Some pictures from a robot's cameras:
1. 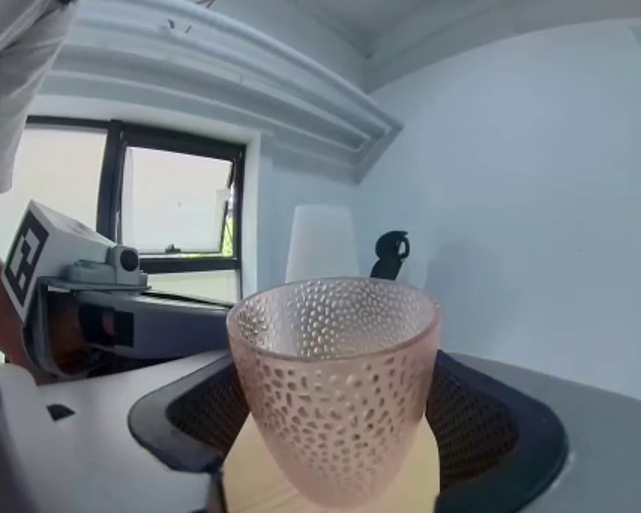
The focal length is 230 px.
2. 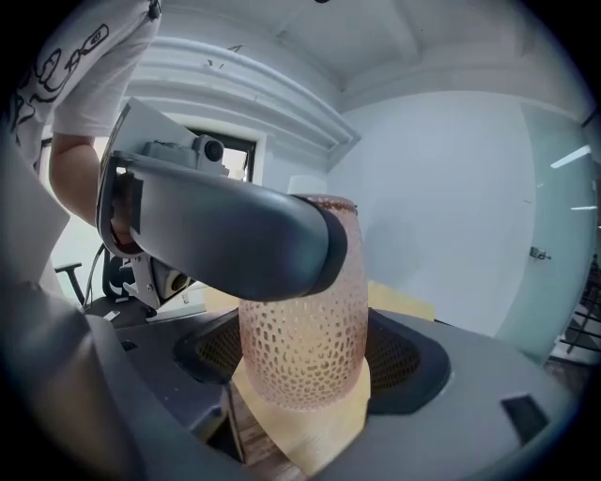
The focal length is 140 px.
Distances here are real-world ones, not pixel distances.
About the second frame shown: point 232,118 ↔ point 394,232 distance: 1.96 m
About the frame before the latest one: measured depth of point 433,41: 1.31 m
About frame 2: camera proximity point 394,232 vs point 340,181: point 394,232
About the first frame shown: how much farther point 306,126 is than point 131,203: 0.33 m
